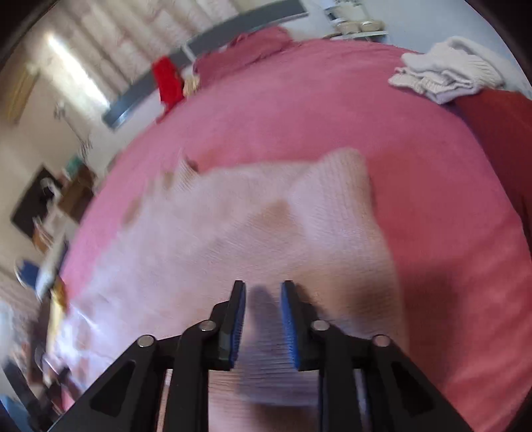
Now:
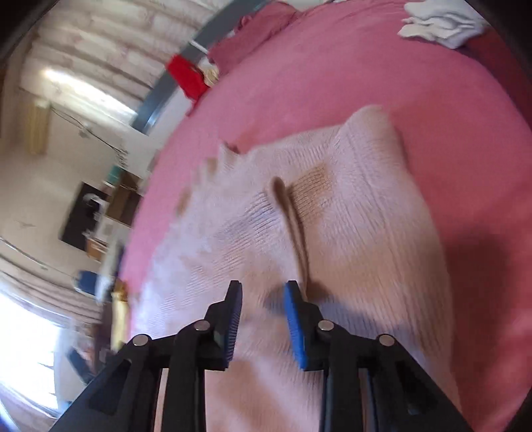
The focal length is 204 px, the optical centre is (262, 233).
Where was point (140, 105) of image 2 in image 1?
[116, 99]
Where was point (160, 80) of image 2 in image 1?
[142, 78]
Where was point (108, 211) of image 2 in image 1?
[60, 203]
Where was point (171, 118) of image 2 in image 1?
[141, 120]
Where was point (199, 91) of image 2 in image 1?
[174, 99]
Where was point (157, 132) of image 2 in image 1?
[124, 131]
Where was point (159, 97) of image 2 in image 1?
[136, 96]
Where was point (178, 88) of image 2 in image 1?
[156, 91]
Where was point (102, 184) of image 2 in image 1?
[60, 173]
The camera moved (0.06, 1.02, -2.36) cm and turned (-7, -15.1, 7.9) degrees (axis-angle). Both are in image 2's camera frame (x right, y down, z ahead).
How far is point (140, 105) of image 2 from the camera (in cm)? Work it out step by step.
Same point in image 1: (116, 99)
Lens distortion: too large to triangulate
Depth by eye ≈ 131.9 cm
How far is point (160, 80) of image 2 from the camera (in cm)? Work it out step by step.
Same point in image 1: (142, 78)
Lens distortion: too large to triangulate
Depth by eye ≈ 116.8 cm
